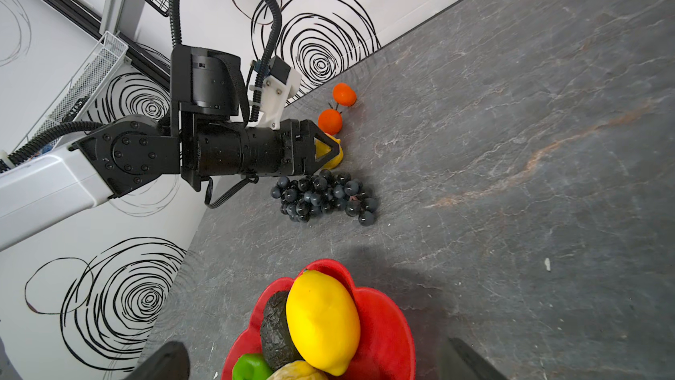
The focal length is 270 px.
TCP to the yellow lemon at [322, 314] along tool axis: 109 millimetres
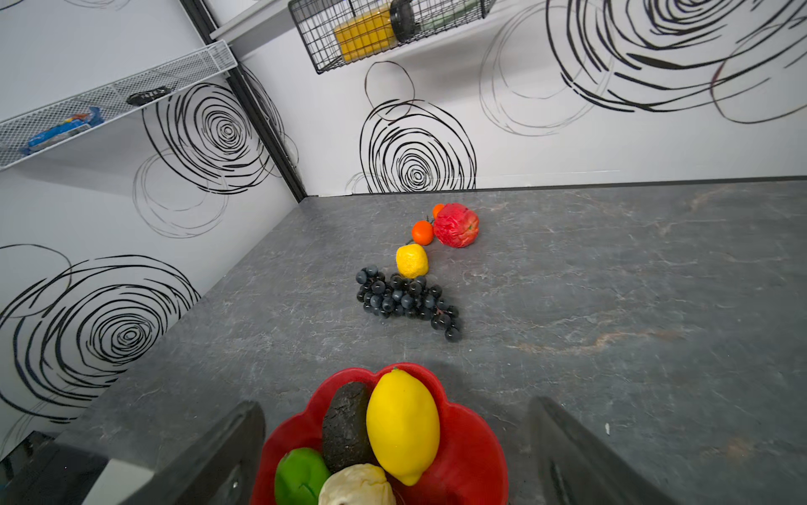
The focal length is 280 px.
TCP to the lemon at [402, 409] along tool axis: 108 millimetres
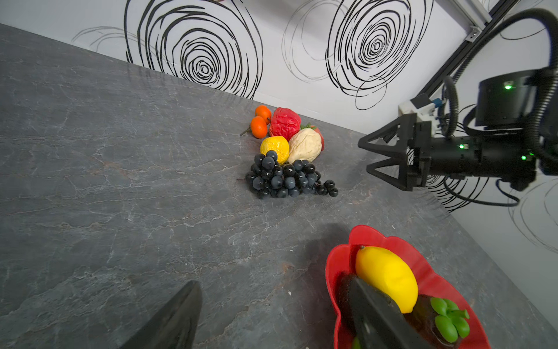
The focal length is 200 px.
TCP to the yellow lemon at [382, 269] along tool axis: 106 millimetres
